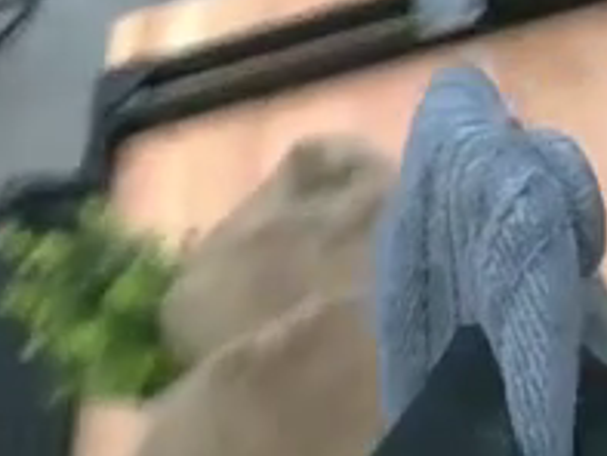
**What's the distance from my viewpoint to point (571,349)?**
9.2cm

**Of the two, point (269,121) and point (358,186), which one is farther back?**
point (269,121)

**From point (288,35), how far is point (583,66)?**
26.5cm

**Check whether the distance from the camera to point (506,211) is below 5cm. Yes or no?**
no

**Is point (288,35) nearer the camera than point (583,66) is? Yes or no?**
no

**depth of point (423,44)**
82.5cm

